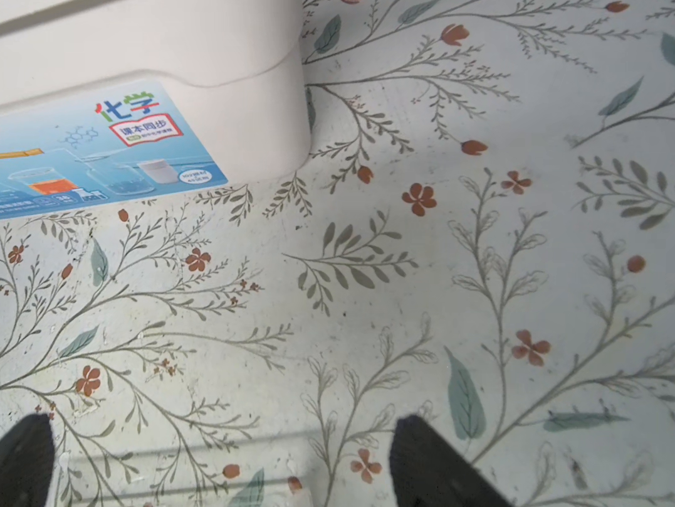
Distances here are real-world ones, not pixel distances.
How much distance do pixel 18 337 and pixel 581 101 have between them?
347 mm

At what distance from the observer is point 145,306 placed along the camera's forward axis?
235 mm

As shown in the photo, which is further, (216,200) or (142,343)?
(216,200)

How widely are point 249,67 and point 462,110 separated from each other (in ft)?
0.49

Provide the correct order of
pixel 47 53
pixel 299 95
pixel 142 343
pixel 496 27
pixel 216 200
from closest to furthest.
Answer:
pixel 47 53 → pixel 299 95 → pixel 142 343 → pixel 216 200 → pixel 496 27

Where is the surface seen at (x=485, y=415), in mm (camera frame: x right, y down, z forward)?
(58, 63, 215)

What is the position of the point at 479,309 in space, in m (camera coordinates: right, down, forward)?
(0.061, 0.022, 0.227)

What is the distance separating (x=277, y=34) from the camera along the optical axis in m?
0.14

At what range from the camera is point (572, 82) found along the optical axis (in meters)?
0.26

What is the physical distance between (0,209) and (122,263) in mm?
86

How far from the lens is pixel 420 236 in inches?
9.38

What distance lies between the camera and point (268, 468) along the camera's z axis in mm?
211

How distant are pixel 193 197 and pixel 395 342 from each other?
0.456ft

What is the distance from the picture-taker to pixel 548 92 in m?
0.26

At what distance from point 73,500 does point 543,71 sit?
33.2cm

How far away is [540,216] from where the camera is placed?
0.24 m

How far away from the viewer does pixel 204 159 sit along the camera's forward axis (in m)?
0.20

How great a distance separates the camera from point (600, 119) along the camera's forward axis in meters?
0.25

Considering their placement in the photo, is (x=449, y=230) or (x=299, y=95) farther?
(x=449, y=230)

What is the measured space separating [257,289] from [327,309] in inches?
1.53

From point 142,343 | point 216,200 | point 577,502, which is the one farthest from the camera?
point 216,200

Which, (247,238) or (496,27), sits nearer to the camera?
(247,238)

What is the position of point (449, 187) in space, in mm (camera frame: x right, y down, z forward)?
(55, -34, 245)
